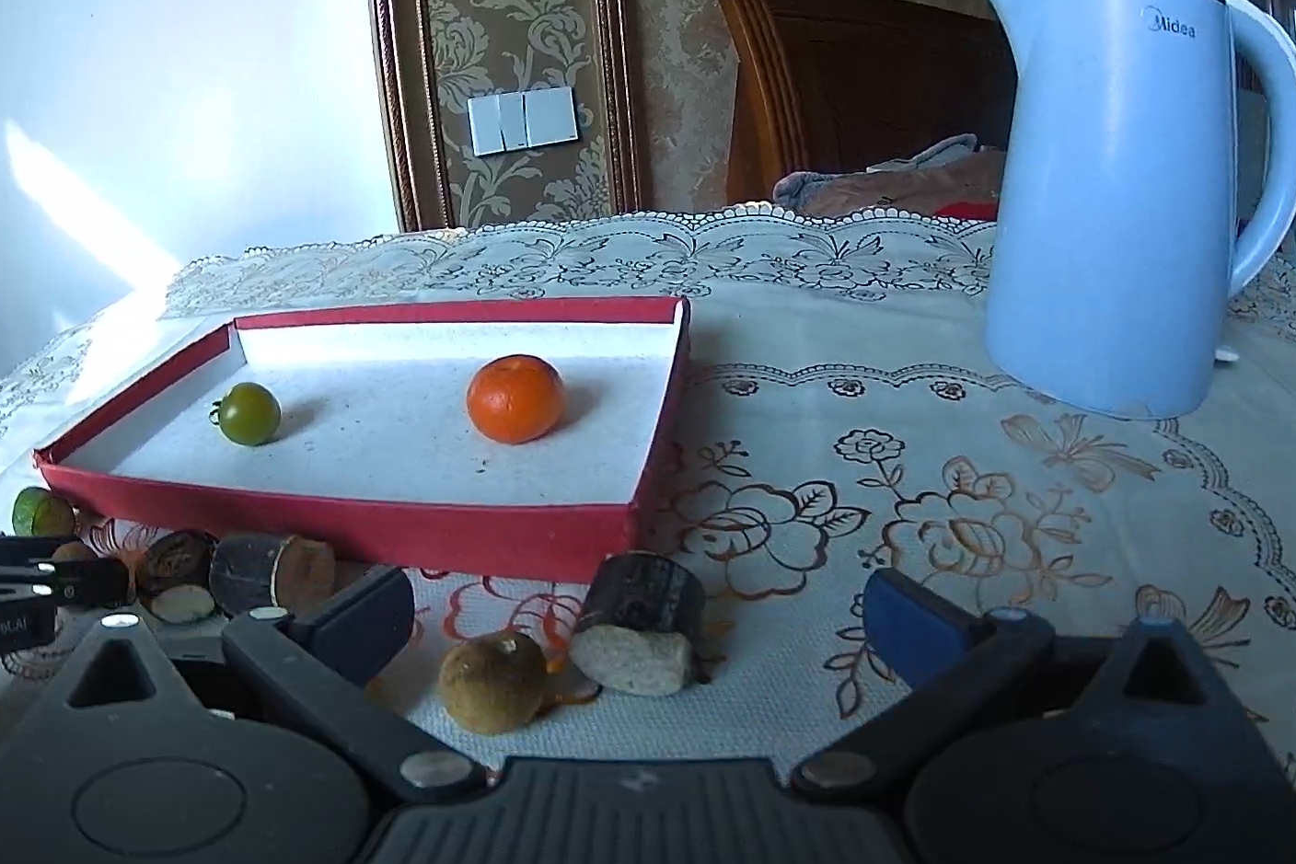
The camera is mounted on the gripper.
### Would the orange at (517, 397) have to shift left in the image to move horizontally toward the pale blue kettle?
no

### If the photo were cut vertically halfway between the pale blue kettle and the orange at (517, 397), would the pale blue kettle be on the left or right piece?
right

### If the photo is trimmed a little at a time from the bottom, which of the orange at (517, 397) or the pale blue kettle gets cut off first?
the orange

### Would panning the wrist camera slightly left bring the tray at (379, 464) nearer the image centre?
yes

